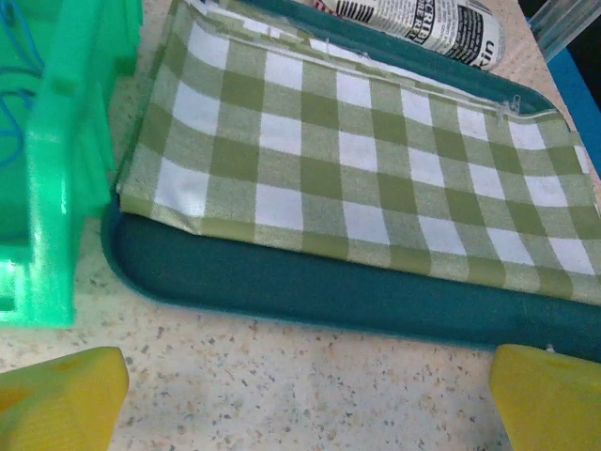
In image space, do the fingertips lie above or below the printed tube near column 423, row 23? below
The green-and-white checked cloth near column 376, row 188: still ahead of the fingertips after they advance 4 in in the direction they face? yes
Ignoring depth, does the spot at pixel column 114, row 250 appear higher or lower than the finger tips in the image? higher
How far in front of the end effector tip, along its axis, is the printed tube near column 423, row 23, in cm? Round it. about 23 cm
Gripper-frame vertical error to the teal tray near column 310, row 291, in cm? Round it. down by 3 cm
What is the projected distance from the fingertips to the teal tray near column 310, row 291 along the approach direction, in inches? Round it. about 3 in
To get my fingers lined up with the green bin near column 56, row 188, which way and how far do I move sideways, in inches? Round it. left by 3 in
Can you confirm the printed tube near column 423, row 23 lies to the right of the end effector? yes
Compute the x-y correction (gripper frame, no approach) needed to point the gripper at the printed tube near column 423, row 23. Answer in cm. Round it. right by 9 cm, then up by 9 cm
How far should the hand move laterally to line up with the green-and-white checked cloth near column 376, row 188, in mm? right by 41 mm
